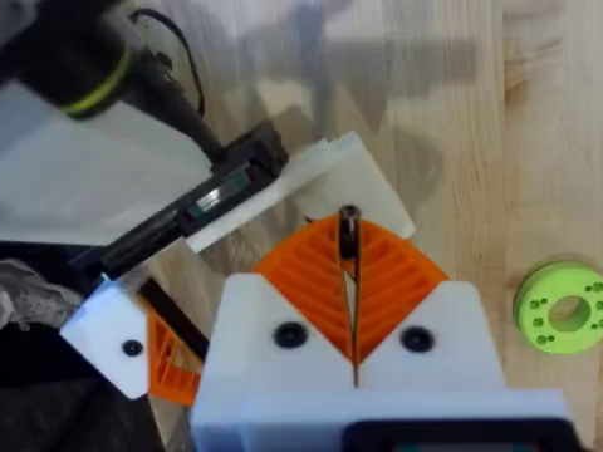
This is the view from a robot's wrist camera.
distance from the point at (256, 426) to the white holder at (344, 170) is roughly 12.0 centimetres
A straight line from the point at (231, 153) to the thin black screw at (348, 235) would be 6.1 centimetres long.
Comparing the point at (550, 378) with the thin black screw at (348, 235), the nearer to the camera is the thin black screw at (348, 235).
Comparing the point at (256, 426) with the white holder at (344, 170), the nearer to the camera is the point at (256, 426).
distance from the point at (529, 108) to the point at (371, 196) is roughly 22.6 centimetres
